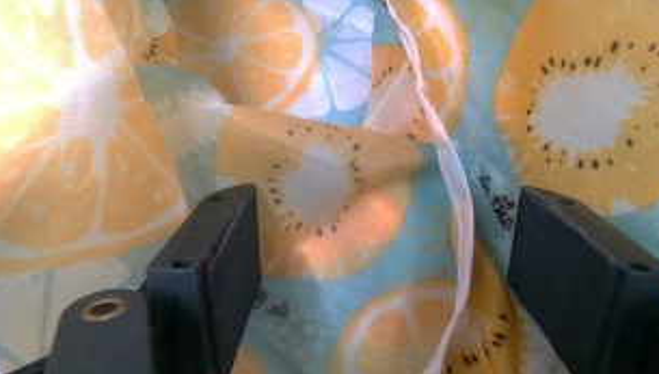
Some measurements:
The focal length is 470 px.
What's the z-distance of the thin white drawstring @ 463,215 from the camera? 10.2 cm.
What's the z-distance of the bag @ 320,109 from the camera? 13.0 cm.
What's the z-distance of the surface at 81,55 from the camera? 9.2 cm.
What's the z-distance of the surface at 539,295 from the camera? 9.0 cm.
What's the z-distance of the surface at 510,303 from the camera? 10.5 cm.
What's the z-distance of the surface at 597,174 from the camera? 9.4 cm.
